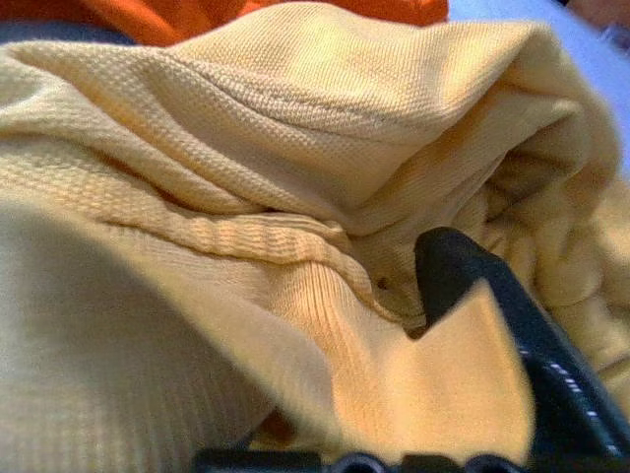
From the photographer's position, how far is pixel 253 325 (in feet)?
0.218

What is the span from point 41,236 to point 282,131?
0.134 ft

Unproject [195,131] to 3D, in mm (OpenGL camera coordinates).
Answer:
(-20, 17, -67)

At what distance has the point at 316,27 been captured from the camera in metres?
0.088

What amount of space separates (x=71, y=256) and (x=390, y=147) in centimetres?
5.8

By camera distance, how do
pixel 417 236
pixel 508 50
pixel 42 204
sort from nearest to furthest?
1. pixel 42 204
2. pixel 508 50
3. pixel 417 236

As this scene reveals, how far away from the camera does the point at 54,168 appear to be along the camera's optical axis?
60 millimetres

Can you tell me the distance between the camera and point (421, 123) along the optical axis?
0.076 meters

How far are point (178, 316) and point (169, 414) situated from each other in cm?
1.4

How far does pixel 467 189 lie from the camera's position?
0.329 feet

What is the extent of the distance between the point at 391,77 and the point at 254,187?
1.34 inches

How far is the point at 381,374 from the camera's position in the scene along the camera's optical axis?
6.4 cm

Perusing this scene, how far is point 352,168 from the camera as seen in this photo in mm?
80

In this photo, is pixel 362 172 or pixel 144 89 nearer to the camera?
pixel 144 89

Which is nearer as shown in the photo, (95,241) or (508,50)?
(95,241)

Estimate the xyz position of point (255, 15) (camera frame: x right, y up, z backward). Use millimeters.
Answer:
(-13, 47, -87)

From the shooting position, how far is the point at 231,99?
0.067 metres

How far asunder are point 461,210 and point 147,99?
0.083m

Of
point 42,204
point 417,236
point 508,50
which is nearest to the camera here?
point 42,204

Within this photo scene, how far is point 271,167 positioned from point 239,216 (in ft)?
0.037

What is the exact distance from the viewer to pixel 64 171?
0.060m

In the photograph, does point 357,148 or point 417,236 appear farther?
point 417,236

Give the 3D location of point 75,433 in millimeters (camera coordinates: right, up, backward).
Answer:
(-31, -27, -53)
